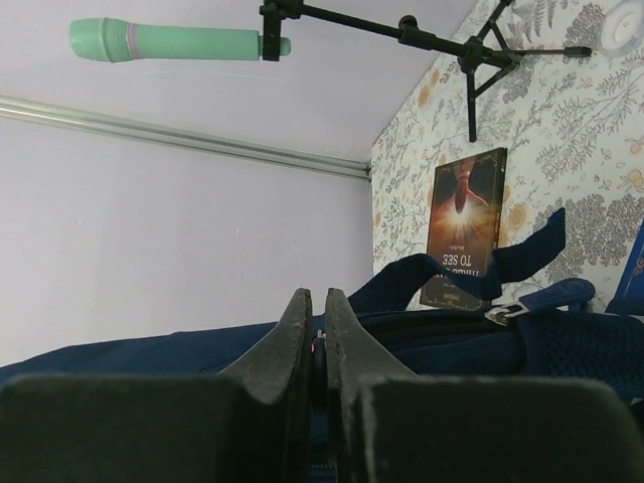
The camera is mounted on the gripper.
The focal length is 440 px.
Operator: Quick sanity check: the spot at pixel 41,320 more than 17 inches out from the camera? (yes/no)
Robot: Yes
Operator: Taking the spot at pixel 339,34 as the reference, how far behind it is the spot at pixel 135,237 in depth? Use inches.
Robot: 6.4 inches
Operator: As seen in the photo, which lies farther from the camera: the spot at pixel 422,238 or the spot at pixel 226,126?
Robot: The spot at pixel 226,126
Operator: What is the distance between the camera and the spot at pixel 329,260? Use inches.
Robot: 38.5 inches
Operator: what depth is the spot at pixel 114,181 at
Use inches.
Robot: 35.1 inches
Operator: How far from the spot at pixel 135,237 is the spot at pixel 329,260? Use inches.
Robot: 16.1 inches
Operator: I need the actual distance from the spot at pixel 339,34 to the spot at pixel 422,238, not the on-screen one. Use inches.
Robot: 14.1 inches
